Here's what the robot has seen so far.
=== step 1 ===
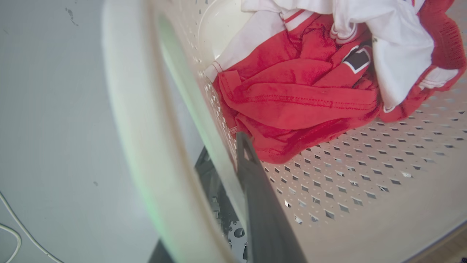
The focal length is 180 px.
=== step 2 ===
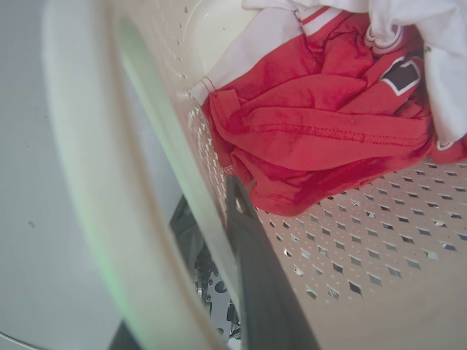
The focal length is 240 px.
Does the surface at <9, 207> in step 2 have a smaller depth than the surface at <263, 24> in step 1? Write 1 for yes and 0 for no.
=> 0
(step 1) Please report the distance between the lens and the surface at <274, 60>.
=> 20.6 cm.
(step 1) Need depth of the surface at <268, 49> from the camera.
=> 20.6 cm.
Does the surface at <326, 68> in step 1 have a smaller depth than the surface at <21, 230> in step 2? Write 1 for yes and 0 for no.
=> 1
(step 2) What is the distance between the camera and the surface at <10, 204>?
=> 42.9 cm.
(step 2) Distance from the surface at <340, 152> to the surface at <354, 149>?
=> 1.1 cm.
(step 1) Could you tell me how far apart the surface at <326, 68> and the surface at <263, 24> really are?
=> 8.5 cm.
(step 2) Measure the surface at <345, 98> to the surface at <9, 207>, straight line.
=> 58.8 cm.
